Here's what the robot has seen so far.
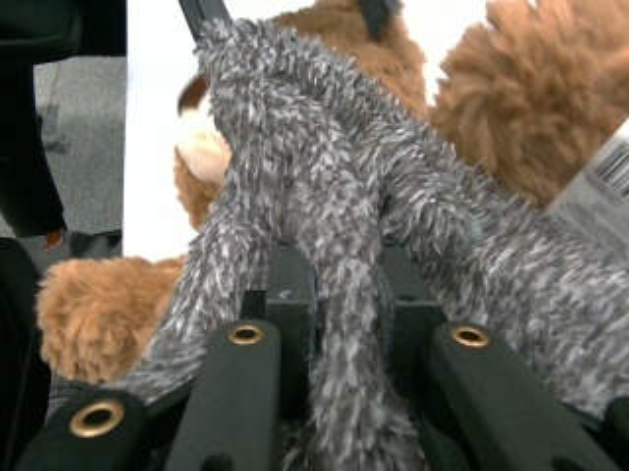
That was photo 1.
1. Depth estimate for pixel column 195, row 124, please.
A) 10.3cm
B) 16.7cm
B
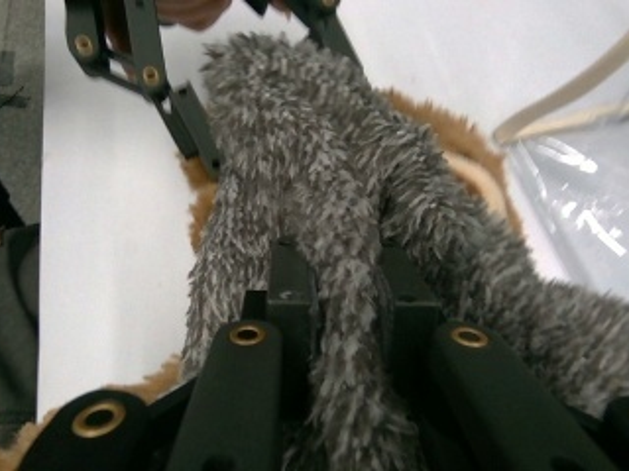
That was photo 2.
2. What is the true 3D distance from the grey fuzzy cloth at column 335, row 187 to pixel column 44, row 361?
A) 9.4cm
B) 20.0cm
B
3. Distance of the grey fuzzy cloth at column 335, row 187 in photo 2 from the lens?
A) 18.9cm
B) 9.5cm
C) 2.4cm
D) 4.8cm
B
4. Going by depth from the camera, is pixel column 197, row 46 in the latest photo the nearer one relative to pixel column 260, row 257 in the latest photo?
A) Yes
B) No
B
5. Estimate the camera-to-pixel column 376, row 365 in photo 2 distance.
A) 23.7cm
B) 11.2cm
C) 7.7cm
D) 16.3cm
C
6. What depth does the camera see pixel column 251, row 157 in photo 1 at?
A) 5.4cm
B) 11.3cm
B
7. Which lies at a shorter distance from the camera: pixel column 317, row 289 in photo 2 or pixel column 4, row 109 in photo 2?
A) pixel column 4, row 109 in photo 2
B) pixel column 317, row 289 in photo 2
B
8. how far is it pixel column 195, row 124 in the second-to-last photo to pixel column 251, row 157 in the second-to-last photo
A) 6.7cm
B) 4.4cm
A
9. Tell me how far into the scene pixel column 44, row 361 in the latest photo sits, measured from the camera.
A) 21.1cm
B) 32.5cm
A
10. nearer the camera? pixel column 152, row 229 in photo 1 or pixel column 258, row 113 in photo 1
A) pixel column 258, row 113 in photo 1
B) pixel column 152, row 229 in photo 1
A
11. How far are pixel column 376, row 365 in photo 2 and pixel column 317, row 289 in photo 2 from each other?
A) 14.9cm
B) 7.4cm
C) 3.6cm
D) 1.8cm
D
